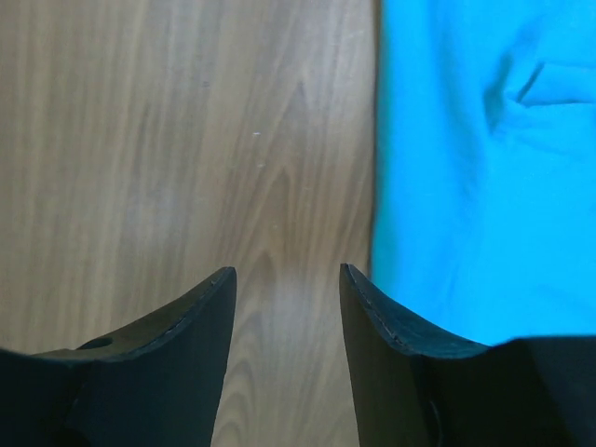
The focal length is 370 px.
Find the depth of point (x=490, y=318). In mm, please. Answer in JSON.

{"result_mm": 213}

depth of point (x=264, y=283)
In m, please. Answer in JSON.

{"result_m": 0.206}

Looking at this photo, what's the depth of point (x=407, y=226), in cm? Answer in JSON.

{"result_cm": 19.7}

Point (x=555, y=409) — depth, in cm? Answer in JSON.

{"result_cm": 3.0}

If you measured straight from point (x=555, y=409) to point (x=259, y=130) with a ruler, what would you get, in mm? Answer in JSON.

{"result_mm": 178}

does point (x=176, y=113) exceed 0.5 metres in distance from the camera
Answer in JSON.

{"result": false}

